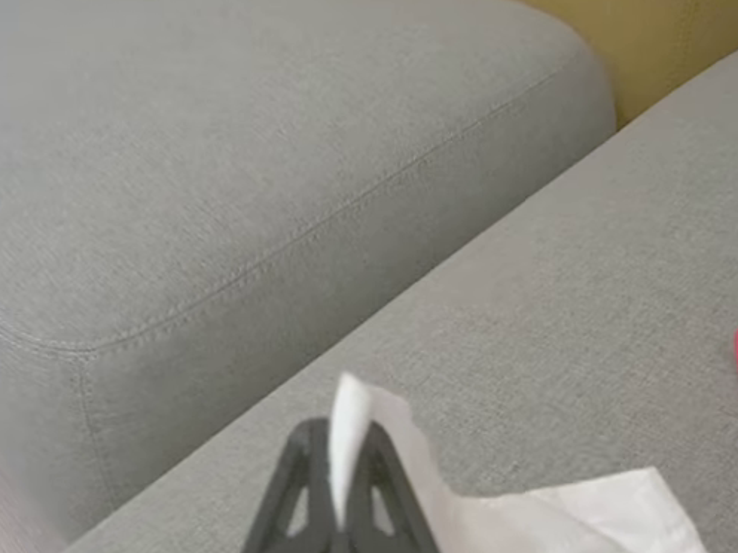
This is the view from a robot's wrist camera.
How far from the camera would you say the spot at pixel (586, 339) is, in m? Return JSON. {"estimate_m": 0.313}
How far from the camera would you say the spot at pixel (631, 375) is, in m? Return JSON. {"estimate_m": 0.291}
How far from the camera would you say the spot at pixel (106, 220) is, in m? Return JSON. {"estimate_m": 0.451}
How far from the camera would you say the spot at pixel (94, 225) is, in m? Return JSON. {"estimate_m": 0.450}
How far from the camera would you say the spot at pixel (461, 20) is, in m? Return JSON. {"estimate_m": 0.641}
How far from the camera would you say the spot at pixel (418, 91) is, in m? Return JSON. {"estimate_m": 0.552}
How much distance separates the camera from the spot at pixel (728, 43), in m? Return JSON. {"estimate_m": 0.699}
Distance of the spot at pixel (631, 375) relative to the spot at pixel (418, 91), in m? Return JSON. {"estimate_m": 0.321}
